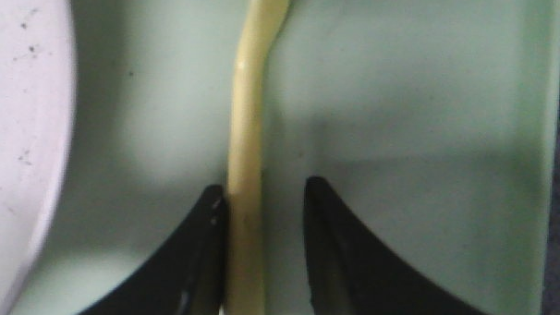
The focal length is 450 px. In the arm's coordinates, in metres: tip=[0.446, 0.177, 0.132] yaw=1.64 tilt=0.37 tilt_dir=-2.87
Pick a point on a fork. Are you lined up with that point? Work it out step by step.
Fork: pixel (249, 112)
Spot straight below the gripper: (273, 214)
Offset right in the image: about -0.005 m
Offset up in the image: about 0.026 m
Image right, in the arm's axes = (cos(yaw), sin(yaw)) = (cos(1.64), sin(1.64)) = (-0.069, 0.998)
Image up, in the arm's axes = (-sin(yaw), cos(yaw)) = (-0.998, -0.069)
Move = offset right * image right + offset up * image up = -0.005 * (-0.069, 0.998) + 0.026 * (-0.998, -0.069) = (-0.026, -0.007) m
New position = tip + move = (0.446, 0.177) + (-0.026, -0.007) = (0.420, 0.170) m
Distance to move = sqrt((-0.026)^2 + (-0.007)^2) = 0.027 m
Lined up (within 0.02 m)? 0.027 >= 0.02, so no
